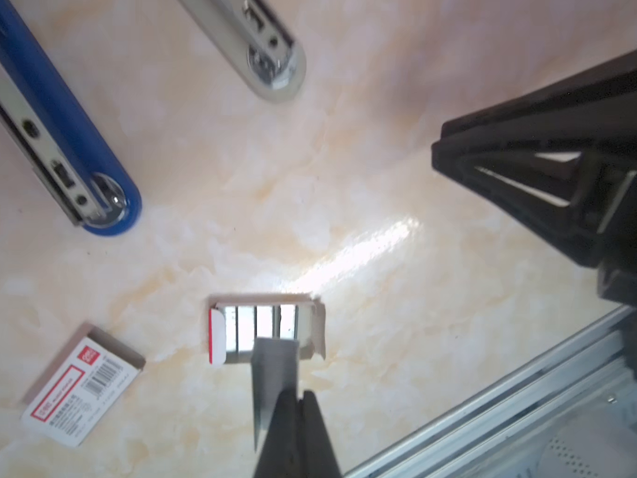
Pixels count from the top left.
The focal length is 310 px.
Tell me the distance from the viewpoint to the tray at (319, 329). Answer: 23.4 cm
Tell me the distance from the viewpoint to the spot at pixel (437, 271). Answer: 24.9 cm
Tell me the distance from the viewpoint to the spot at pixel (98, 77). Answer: 16.1 cm
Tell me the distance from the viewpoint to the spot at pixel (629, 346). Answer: 31.8 cm
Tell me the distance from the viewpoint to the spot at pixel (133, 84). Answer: 16.6 cm
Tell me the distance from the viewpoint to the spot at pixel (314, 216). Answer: 21.2 cm
